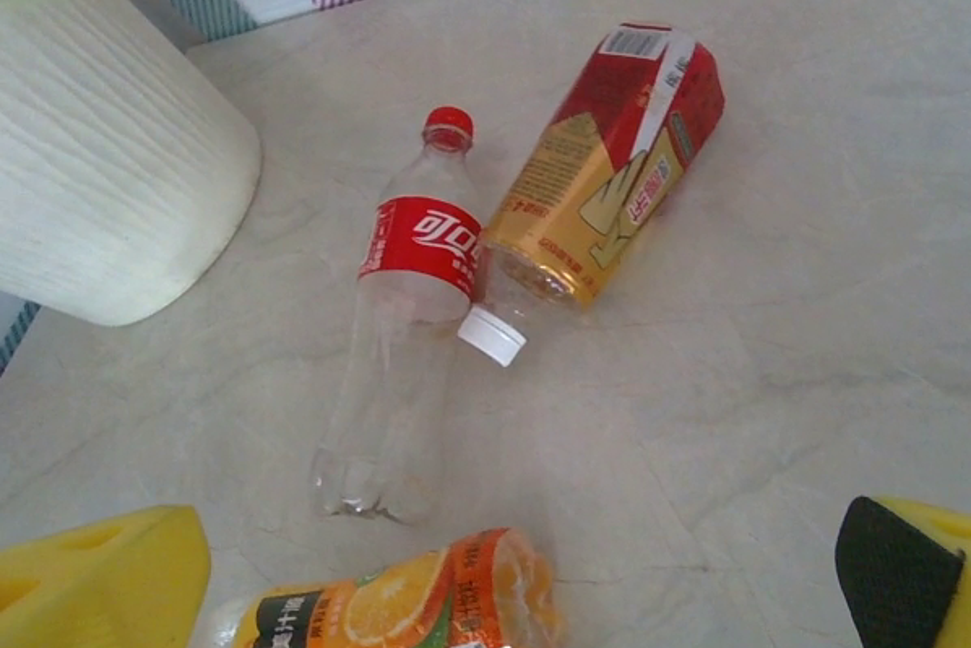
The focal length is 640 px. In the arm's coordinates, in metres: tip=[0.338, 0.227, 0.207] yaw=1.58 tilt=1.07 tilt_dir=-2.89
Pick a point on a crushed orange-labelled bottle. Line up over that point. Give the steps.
Crushed orange-labelled bottle: pixel (463, 609)
Spot straight below the gripper: (730, 628)
Gap right in the picture ~ -0.082 m
Gap up in the picture ~ 0.006 m
Picture right, in the arm's axes = (cos(yaw), sin(yaw)) = (cos(1.58), sin(1.58)) = (-0.009, 1.000)
Picture up, in the arm's axes = (-sin(yaw), cos(yaw)) = (-1.000, -0.009)
Move = gap right * picture right + gap up * picture up = -0.082 * (-0.009, 1.000) + 0.006 * (-1.000, -0.009) = (-0.005, -0.082) m
New position = tip + move = (0.338, 0.227) + (-0.005, -0.082) = (0.333, 0.145) m
Length of the move = sqrt((-0.005)**2 + (-0.082)**2) = 0.082 m
Already lined up (within 0.02 m)? 0.082 >= 0.02, so no
